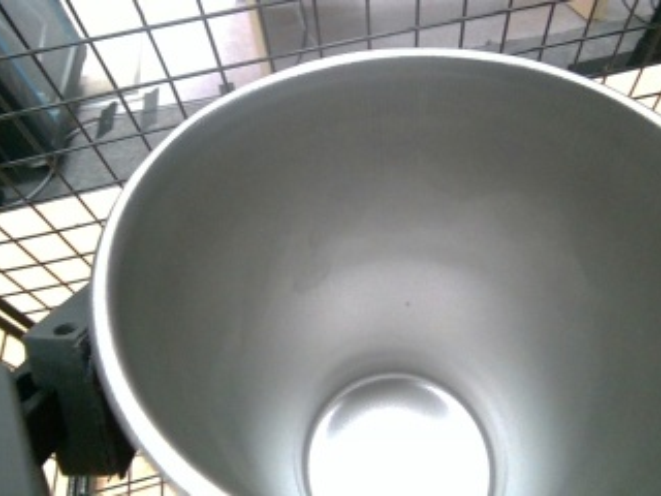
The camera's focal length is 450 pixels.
> For pixel (172, 58) and pixel (48, 32), whose distance to the camera is larger? Tell me briefly.
Pixel (172, 58), by depth.
> Estimate the camera's range to pixel (106, 56). Tell me briefly.
Close to 1.72 m.
> In terms of distance to the camera, which is greater: pixel (56, 213) or pixel (133, 67)? Tell me briefly.
I'd go with pixel (133, 67).
> Which is nearer in depth, pixel (151, 108) or pixel (1, 85)? Tell me briefly.
Pixel (1, 85) is in front.
> Pixel (1, 85) is how far from pixel (106, 56)? Tell me briefly.
I get 0.75 m.
> Distance from pixel (151, 108) to pixel (172, 58)? Tell me briefly.
~0.32 m
